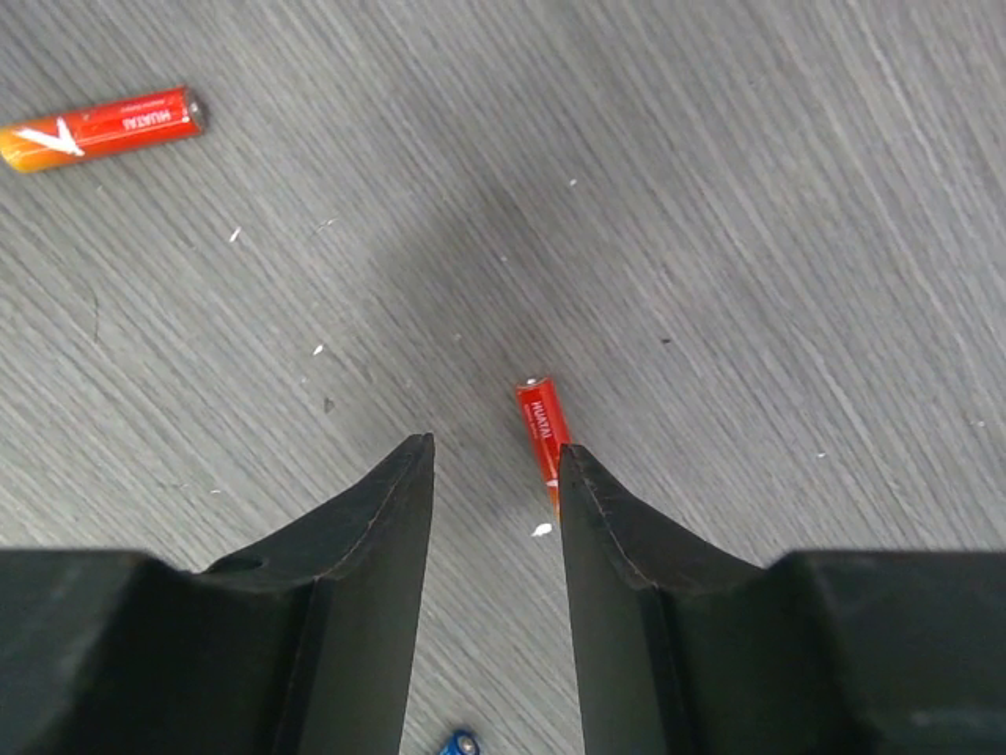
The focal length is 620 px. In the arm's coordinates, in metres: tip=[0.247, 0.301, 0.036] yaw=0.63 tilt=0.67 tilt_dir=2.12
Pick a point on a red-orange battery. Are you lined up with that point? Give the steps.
Red-orange battery: pixel (539, 405)
Where the gripper would land, going straight down: (490, 427)
Error right in the picture ≈ 0.011 m
Error up in the picture ≈ 0.009 m
Picture right, in the arm's axes = (cos(yaw), sin(yaw)) = (cos(0.63), sin(0.63)) = (0.808, 0.589)
Picture up, in the arm's axes = (-sin(yaw), cos(yaw)) = (-0.589, 0.808)
Move = error right * picture right + error up * picture up = 0.011 * (0.808, 0.589) + 0.009 * (-0.589, 0.808) = (0.004, 0.014) m
Target = tip + move = (0.247, 0.301) + (0.004, 0.014) = (0.251, 0.315) m
Distance to move = sqrt(0.004^2 + 0.014^2) = 0.015 m
Lined up (within 0.02 m)? 0.015 < 0.02, so yes
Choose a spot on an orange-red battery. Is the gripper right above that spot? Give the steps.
Orange-red battery: pixel (162, 117)
Where the gripper would land, going straight down: (490, 427)
Error right in the picture ≈ -0.074 m
Error up in the picture ≈ 0.076 m
Picture right, in the arm's axes = (cos(yaw), sin(yaw)) = (cos(0.63), sin(0.63)) = (0.808, 0.589)
Picture up, in the arm's axes = (-sin(yaw), cos(yaw)) = (-0.589, 0.808)
Move = error right * picture right + error up * picture up = -0.074 * (0.808, 0.589) + 0.076 * (-0.589, 0.808) = (-0.105, 0.018) m
Target = tip + move = (0.247, 0.301) + (-0.105, 0.018) = (0.142, 0.319) m
Distance to move = sqrt((-0.105)^2 + 0.018^2) = 0.107 m
Lined up (within 0.02 m)? 0.107 >= 0.02, so no
